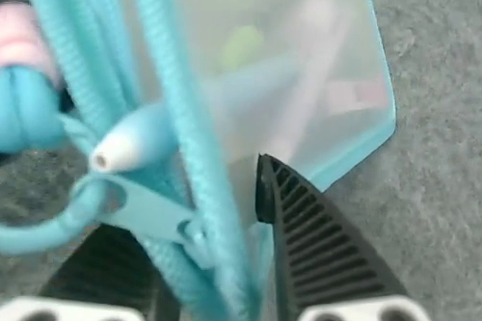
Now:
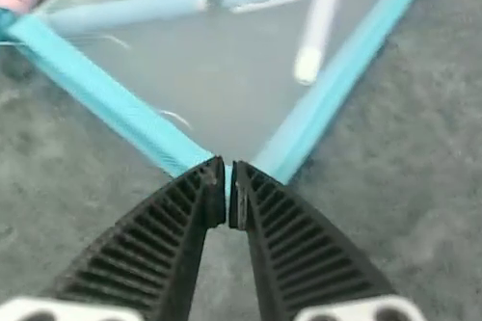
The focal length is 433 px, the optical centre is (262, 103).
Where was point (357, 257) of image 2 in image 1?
on the gripper
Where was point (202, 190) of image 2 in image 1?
on the gripper
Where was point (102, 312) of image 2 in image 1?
on the gripper
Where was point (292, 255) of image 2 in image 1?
on the gripper
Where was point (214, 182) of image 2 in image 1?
on the gripper
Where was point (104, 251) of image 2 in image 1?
on the gripper
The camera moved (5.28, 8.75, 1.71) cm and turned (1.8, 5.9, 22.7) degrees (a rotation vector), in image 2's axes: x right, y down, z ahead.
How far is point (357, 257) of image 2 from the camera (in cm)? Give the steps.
In image 1: it moves with the camera, so can't triangulate
Depth ≈ 9.1 cm
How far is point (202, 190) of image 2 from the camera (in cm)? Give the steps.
In image 1: it moves with the camera, so can't triangulate
Depth ≈ 11.6 cm
